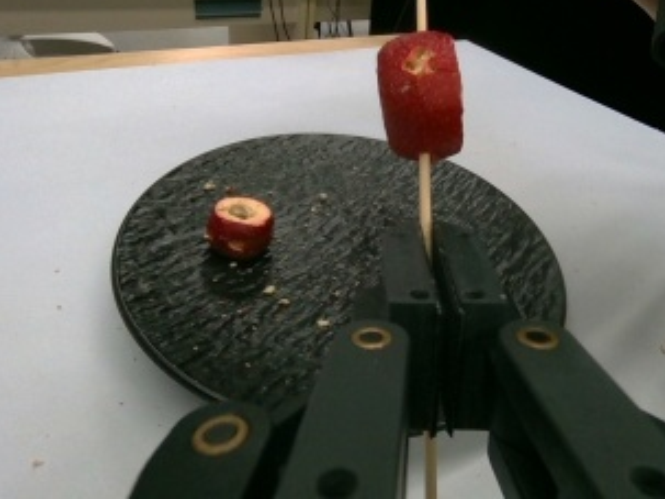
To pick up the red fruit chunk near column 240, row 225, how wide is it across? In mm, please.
Looks like 29 mm.
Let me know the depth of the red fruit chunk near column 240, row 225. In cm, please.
About 21.2 cm.
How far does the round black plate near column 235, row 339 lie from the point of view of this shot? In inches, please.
7.2 in, roughly.
